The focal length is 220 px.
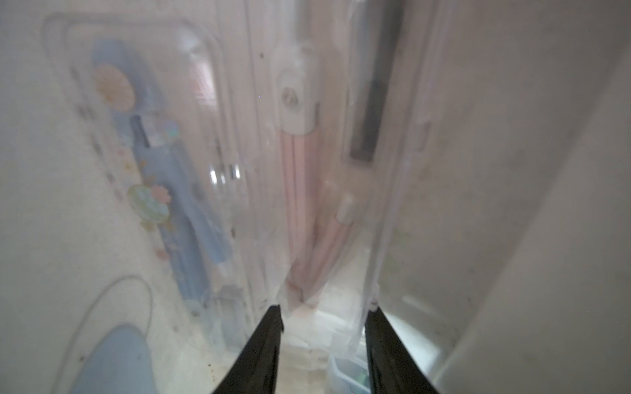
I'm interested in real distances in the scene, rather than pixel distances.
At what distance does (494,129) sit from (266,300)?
0.132 meters

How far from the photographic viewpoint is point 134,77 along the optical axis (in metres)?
0.085

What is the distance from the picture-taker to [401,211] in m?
0.086

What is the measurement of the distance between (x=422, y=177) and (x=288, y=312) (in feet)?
0.331

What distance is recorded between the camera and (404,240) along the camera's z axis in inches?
3.53

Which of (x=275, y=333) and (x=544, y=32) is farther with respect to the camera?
(x=275, y=333)

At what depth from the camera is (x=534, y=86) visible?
50 millimetres

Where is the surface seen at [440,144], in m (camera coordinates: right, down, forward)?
(0.039, -0.015, 0.069)

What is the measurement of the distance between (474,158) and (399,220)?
0.033 meters

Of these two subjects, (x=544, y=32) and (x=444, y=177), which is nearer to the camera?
(x=544, y=32)

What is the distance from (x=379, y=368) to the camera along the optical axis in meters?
0.079

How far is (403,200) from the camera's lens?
0.275 ft

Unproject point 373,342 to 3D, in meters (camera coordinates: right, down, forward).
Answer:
(0.022, 0.051, 0.085)

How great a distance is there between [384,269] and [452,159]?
53 millimetres

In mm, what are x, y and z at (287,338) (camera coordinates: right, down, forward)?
(-17, 79, 135)

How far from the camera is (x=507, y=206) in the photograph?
0.065 m

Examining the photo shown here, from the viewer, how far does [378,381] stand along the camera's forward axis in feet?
0.261

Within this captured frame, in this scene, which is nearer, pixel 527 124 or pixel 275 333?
pixel 527 124

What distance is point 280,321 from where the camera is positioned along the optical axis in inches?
3.66

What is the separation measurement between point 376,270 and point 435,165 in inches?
2.03

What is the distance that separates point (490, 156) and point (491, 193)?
1.1 cm
